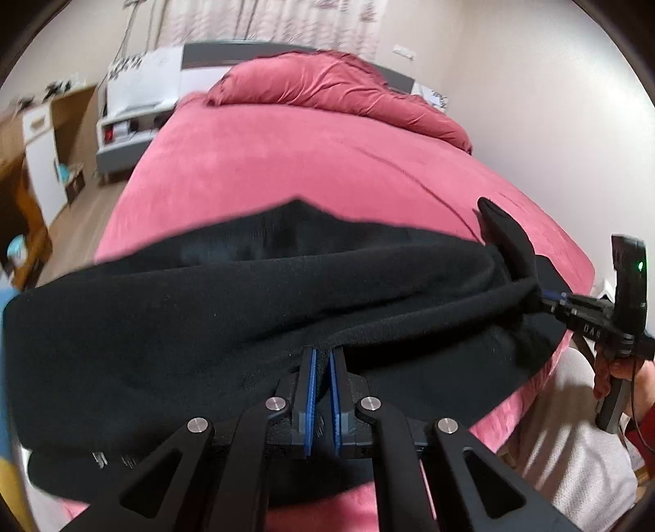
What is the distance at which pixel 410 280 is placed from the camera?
0.208 metres

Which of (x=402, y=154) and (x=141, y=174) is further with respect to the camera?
(x=402, y=154)

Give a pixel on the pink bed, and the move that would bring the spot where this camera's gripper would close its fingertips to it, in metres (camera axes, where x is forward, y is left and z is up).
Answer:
(311,172), offset (0.280, 0.020, 0.235)

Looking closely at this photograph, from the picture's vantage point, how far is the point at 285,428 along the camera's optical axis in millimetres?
71

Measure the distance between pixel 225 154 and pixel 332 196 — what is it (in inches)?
10.05

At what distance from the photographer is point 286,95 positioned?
0.929 metres

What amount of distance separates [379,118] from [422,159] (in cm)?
67.0

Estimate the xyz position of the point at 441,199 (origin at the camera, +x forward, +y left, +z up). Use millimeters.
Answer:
(477, -255, 189)

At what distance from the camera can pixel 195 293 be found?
0.527 ft

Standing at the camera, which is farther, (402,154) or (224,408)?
(402,154)

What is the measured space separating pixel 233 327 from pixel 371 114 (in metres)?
1.397

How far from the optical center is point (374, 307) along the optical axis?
0.192 metres

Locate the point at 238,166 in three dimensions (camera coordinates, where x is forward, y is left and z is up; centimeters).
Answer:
(39.1, 15.0, 21.2)

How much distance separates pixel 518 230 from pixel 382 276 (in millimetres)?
378

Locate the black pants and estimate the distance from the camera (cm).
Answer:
(229, 311), 15.8 cm

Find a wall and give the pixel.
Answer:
[553, 123]

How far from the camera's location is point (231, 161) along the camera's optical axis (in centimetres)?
40.4

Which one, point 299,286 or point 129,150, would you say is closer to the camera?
point 299,286

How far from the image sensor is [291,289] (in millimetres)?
173

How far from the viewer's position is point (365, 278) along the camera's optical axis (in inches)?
7.48
